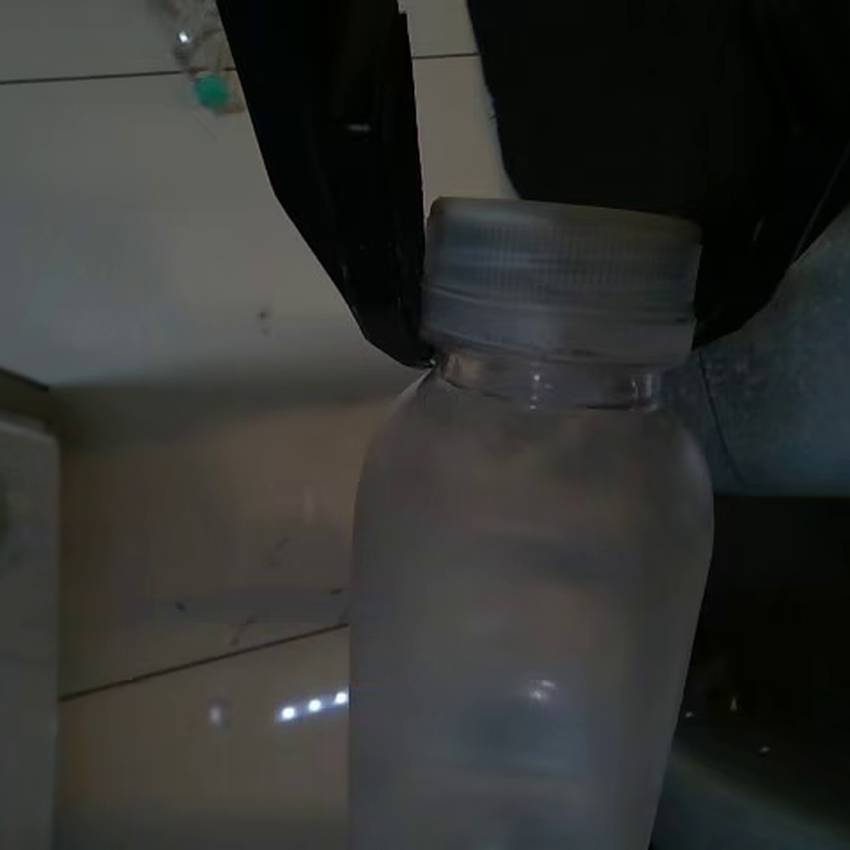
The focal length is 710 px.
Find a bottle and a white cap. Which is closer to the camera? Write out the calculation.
Bottle: at (576, 677), depth ≈ 10.6 cm
White cap: at (546, 282), depth ≈ 8.3 cm
Compare the depths: 8.3 < 10.6
Closer to the camera: white cap
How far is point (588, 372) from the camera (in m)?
0.088
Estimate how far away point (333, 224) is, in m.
0.076
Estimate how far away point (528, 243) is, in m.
0.082
